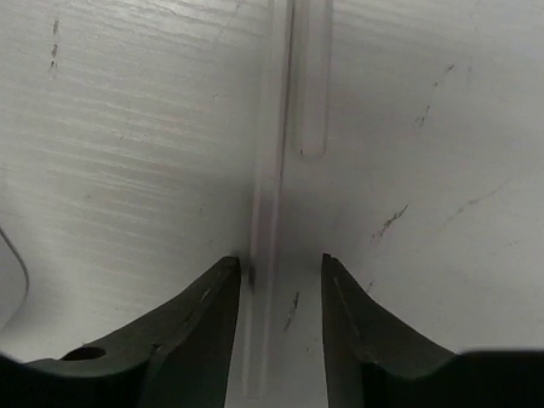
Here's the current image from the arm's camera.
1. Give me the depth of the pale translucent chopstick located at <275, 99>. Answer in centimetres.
13.3 centimetres
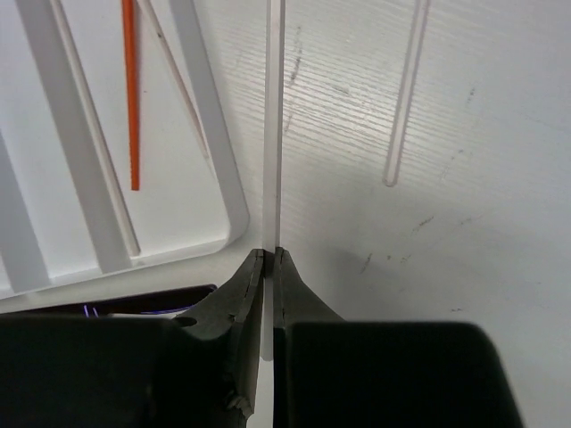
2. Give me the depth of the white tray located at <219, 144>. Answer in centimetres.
23.3 centimetres
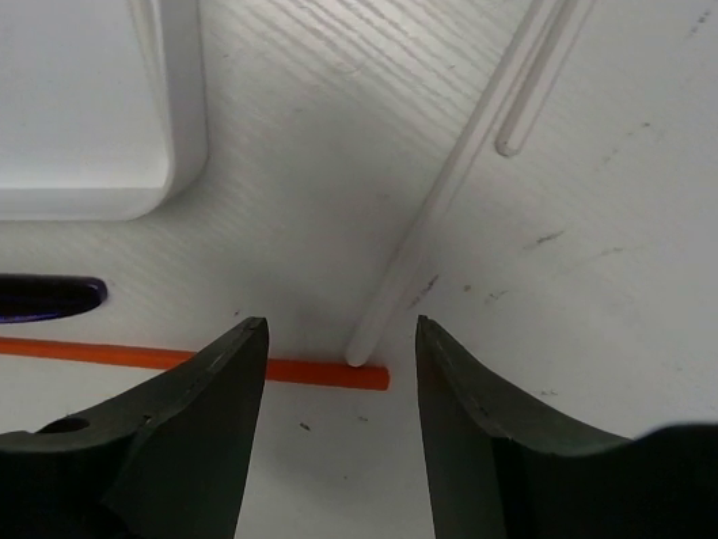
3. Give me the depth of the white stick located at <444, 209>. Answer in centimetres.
17.4 centimetres
